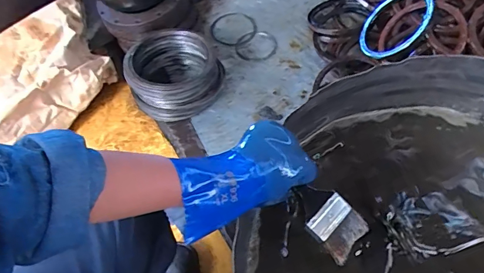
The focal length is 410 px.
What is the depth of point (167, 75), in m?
1.093
